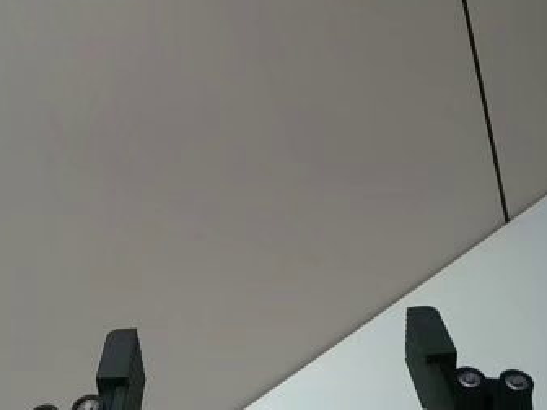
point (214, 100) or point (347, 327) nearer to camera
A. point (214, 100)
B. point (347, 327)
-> A. point (214, 100)
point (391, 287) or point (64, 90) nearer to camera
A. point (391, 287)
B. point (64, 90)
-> B. point (64, 90)
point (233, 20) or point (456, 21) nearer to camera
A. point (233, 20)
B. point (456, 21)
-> A. point (233, 20)
